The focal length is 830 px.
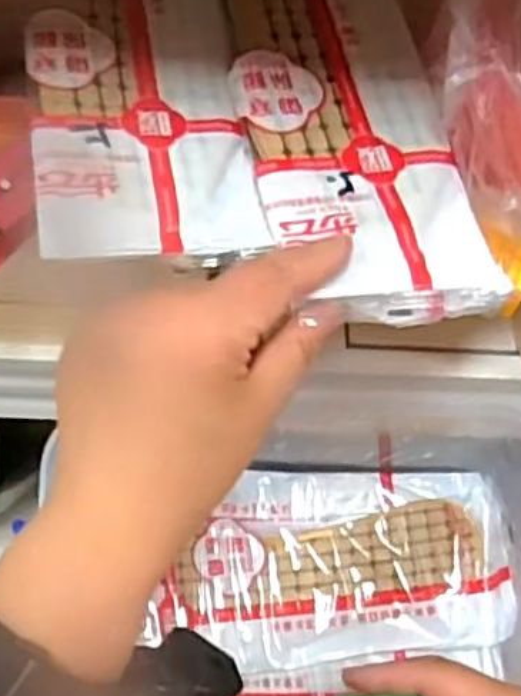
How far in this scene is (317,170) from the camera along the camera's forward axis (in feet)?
1.178

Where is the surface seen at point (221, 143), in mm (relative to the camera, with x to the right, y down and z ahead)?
(-17, -85, 361)

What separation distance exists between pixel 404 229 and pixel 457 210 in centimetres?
3.2

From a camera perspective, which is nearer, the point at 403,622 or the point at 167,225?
the point at 167,225

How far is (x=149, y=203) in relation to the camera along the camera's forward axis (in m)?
0.336

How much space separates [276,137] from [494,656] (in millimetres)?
363

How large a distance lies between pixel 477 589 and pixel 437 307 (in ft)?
0.891

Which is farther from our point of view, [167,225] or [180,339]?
[167,225]

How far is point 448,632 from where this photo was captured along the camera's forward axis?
526 millimetres

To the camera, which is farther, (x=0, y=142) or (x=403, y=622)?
(x=403, y=622)

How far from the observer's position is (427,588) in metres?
0.538

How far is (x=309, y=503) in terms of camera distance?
56.4cm

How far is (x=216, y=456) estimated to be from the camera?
291mm

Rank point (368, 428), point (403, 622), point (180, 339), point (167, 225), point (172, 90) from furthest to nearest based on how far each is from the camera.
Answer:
point (368, 428), point (403, 622), point (172, 90), point (167, 225), point (180, 339)

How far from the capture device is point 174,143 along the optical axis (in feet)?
1.172

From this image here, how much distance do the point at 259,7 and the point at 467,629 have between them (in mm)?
384

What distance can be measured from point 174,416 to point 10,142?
0.160 metres

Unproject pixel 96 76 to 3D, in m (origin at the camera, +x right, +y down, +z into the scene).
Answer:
(-0.071, -0.115, 0.368)

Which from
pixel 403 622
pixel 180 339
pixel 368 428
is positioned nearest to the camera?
pixel 180 339

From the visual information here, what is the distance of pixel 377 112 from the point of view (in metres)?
0.380

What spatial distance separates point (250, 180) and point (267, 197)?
0.038ft

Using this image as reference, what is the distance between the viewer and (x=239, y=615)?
0.513 meters

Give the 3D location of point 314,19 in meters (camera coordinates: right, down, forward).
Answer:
(0.024, -0.147, 0.400)
